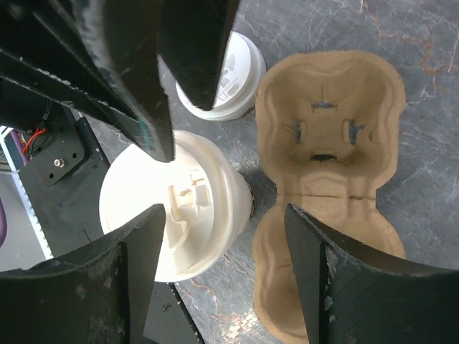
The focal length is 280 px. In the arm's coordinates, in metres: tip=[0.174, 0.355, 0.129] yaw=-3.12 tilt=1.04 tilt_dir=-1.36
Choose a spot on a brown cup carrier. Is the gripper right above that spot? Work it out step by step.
Brown cup carrier: at (330, 107)
Where the gripper would land: (224, 211)
Error right in the image ≈ 0.064 m
Error up in the image ≈ 0.089 m
Image right, in the arm's axes = (cos(yaw), sin(yaw)) = (cos(-3.12), sin(-3.12)) = (-1.000, -0.022)
Image up, in the arm's axes = (-sin(yaw), cos(yaw)) = (0.022, -1.000)
Move = error right × image right + error up × image up = 0.064 × (-1.000, -0.022) + 0.089 × (0.022, -1.000) = (-0.062, -0.090) m
Target = tip + move = (0.174, 0.355) + (-0.062, -0.090) = (0.112, 0.265) m
Distance to move = √((-0.062)² + (-0.090)²) = 0.109 m
Lined up (within 0.02 m)? 0.109 ≥ 0.02, so no
